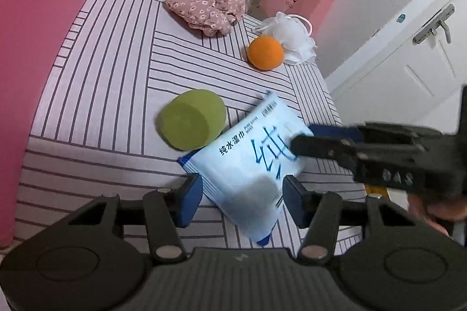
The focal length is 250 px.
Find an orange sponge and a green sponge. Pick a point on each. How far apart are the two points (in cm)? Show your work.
Orange sponge: pixel (266, 52), depth ≈ 27.3 cm
Green sponge: pixel (193, 123), depth ≈ 16.0 cm
Offset across the image ≈ 10.0 cm
Depth offset = 27.3 - 16.0 = 11.3 cm
Straight-line distance = √(offset across the image² + depth offset²) = √(10.0² + 11.3²) = 15.1 cm
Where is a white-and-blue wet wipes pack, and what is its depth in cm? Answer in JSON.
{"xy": [237, 170], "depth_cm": 17.3}
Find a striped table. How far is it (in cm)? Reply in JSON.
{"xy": [104, 57], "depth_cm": 17.8}
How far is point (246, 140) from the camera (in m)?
0.187
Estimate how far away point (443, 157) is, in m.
0.134
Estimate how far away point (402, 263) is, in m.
0.047
